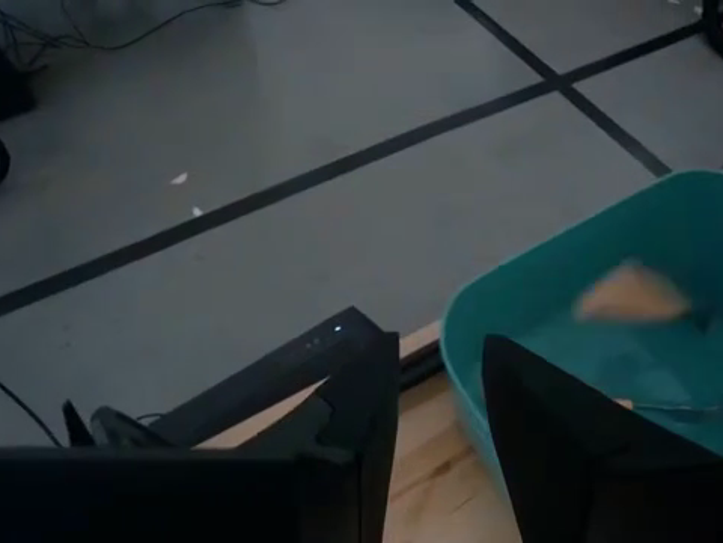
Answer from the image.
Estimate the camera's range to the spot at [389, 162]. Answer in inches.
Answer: Close to 67 inches.
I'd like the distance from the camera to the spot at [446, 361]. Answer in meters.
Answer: The camera is 0.27 meters from the spot at [446, 361].
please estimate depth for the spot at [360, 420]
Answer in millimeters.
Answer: I'd say 66 millimeters.
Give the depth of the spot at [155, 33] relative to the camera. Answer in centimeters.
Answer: The camera is 222 centimeters from the spot at [155, 33].
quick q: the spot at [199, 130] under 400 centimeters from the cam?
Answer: Yep
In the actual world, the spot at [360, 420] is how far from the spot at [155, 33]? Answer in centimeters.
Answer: I get 257 centimeters.
